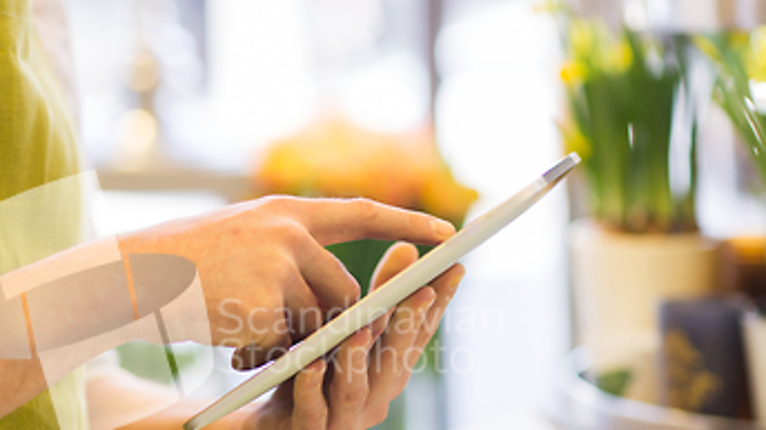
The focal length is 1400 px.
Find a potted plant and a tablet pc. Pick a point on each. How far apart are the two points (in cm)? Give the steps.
Potted plant: pixel (629, 197), depth ≈ 131.4 cm
Tablet pc: pixel (384, 297), depth ≈ 66.9 cm
Gap across the image ≈ 32.1 cm
Depth gap = 131.4 − 66.9 = 64.5 cm
Total distance = √(gap across the image² + depth gap²) = √(32.1² + 64.5²) = 72.0 cm
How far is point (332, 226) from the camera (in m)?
0.698
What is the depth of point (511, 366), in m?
1.746
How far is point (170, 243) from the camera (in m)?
0.689
